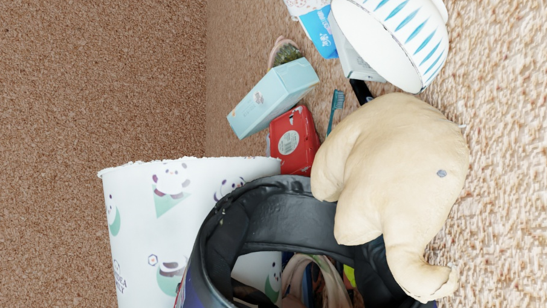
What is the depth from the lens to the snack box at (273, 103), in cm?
91.7
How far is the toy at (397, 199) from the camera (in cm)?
46.9
